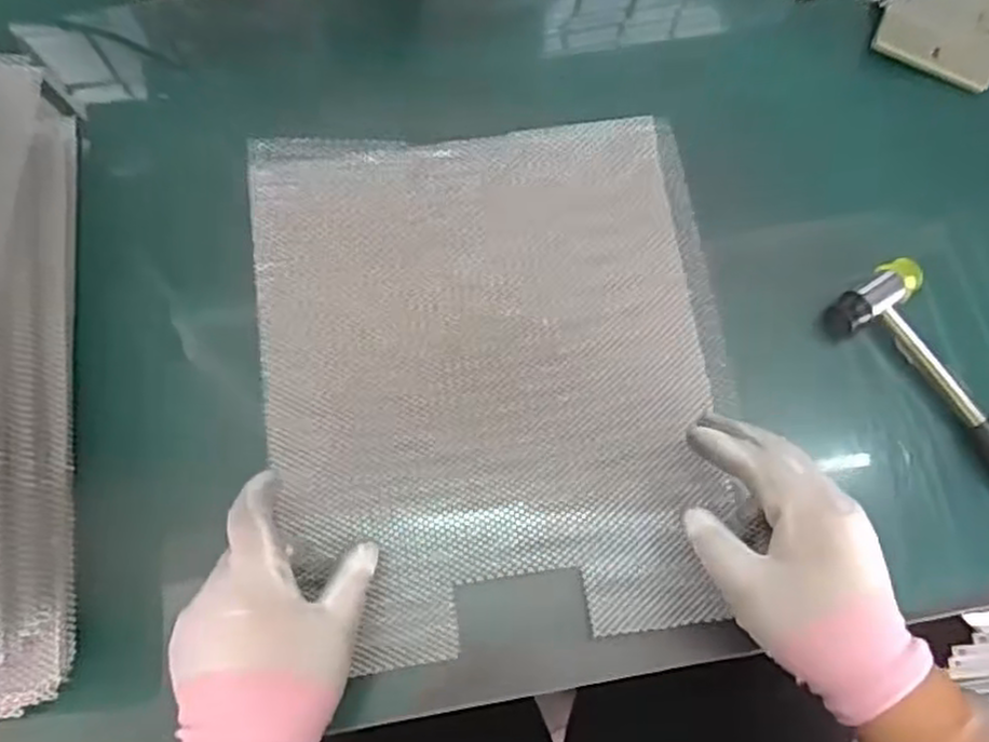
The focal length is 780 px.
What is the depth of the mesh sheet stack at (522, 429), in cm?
46.9
